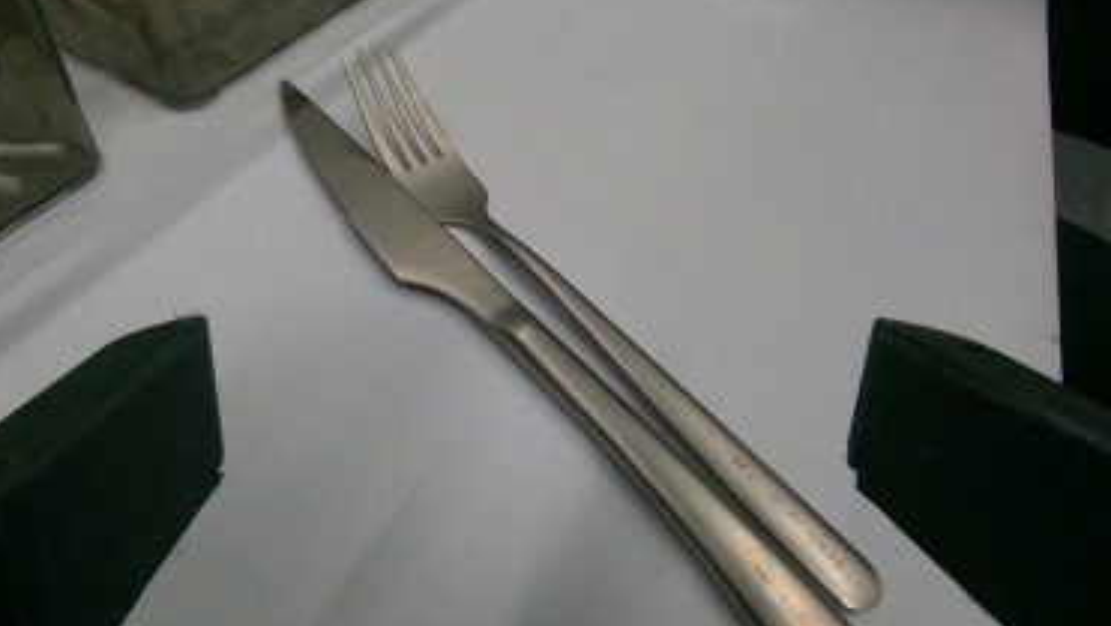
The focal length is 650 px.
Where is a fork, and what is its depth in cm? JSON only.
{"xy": [417, 151], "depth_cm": 20.9}
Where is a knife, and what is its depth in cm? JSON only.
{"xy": [795, 624], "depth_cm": 12.8}
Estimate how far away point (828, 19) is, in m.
0.292
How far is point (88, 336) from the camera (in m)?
0.158
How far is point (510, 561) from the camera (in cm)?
13.5
